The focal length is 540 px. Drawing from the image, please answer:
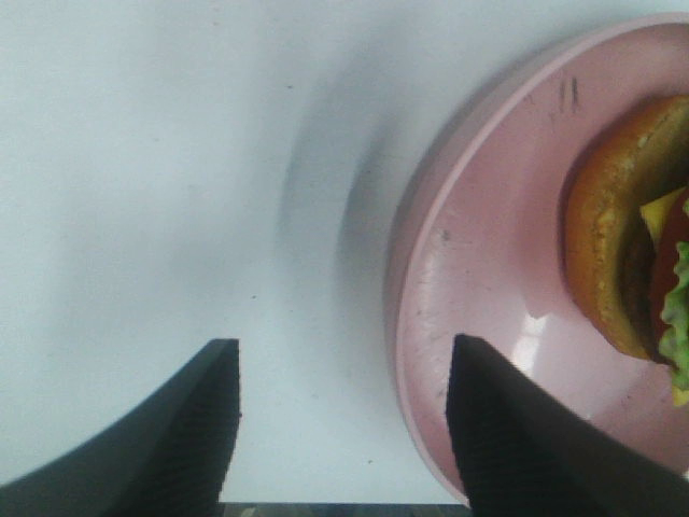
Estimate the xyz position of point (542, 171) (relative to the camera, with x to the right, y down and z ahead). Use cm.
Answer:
(7.7, -2.6, 21.1)

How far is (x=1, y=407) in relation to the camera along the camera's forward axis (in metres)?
0.16

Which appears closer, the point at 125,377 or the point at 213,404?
the point at 213,404

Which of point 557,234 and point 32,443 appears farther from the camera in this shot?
point 557,234

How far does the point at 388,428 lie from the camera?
0.22 metres

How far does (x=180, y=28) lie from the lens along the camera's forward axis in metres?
0.15

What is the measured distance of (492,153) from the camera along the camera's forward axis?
19.8 cm

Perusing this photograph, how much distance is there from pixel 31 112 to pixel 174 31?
45 millimetres

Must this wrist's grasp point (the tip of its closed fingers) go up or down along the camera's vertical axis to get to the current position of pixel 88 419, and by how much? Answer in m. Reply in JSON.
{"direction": "down", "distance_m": 0.027}

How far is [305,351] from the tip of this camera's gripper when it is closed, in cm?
7.9

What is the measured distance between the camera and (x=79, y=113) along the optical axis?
15.2 centimetres

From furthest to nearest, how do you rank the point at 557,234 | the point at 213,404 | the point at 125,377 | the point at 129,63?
the point at 557,234
the point at 125,377
the point at 129,63
the point at 213,404

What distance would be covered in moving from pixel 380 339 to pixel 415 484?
0.07m

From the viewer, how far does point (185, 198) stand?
168 millimetres

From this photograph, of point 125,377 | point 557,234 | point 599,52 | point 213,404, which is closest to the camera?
point 213,404

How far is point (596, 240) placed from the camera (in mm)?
201

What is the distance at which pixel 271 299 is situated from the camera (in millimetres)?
187

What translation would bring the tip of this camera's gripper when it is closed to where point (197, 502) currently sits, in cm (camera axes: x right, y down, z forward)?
(-2.4, 1.3, -3.1)

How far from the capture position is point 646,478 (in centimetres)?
6.7

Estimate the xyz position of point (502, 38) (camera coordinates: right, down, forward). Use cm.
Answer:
(5.7, -7.2, 19.5)

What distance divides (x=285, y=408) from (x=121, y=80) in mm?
125

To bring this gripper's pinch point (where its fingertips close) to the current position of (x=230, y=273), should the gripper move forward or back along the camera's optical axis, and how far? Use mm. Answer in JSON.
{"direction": "forward", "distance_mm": 59}

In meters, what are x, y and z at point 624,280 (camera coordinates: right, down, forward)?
(0.102, 0.016, 0.198)

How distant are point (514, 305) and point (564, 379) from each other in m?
0.05

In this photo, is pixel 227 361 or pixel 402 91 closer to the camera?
pixel 227 361

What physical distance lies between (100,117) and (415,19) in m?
0.10

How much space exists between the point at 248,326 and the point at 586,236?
13.0 centimetres
